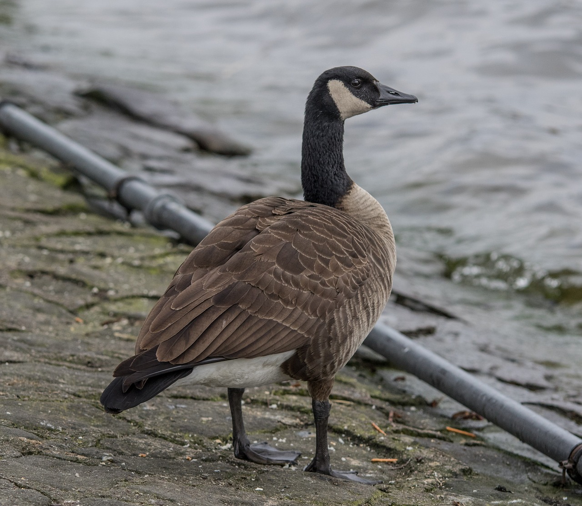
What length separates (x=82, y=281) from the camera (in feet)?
34.6

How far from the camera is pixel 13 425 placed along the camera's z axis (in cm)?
641

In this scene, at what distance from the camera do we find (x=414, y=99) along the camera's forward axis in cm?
900

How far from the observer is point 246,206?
7887 millimetres

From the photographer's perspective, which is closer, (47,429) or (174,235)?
(47,429)

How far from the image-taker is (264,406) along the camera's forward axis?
8594 millimetres

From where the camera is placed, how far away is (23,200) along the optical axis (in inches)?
509

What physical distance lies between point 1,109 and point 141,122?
5.57m

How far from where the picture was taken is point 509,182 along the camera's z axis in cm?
2039

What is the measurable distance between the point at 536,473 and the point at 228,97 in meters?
21.0

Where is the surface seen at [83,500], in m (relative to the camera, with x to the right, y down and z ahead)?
(-0.77, 0.92, 5.34)

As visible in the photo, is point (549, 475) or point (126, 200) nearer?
point (549, 475)

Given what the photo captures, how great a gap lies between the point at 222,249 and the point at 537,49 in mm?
23013

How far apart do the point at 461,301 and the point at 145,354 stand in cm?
919

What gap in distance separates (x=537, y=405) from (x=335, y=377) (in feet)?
4.74

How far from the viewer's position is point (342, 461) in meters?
7.65

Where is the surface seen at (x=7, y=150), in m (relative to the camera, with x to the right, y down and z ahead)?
(-3.06, -1.11, 15.50)

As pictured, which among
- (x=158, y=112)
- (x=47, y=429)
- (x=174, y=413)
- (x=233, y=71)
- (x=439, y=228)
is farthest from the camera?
(x=233, y=71)

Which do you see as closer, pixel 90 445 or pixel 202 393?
pixel 90 445

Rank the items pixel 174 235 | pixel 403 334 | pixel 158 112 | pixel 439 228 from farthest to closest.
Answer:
pixel 158 112 → pixel 439 228 → pixel 174 235 → pixel 403 334

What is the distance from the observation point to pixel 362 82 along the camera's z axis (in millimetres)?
9047

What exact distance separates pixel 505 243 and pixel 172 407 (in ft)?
33.6

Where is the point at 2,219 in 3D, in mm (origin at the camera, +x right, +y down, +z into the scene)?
(-2395, -281, 11906)
